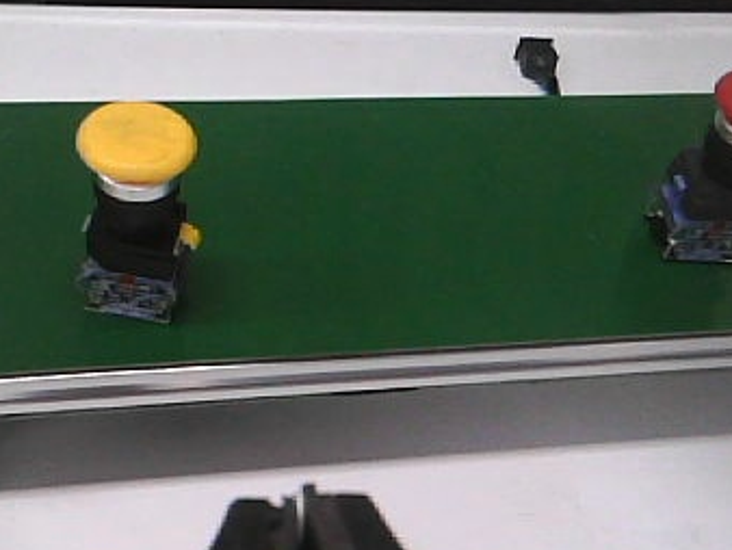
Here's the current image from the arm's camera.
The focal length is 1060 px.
### How much is the width of the yellow button seen at (137, 143)?
0.038 m

### How far does the yellow button seen at (137, 143) lie from the point of view of this shot?
0.338 m

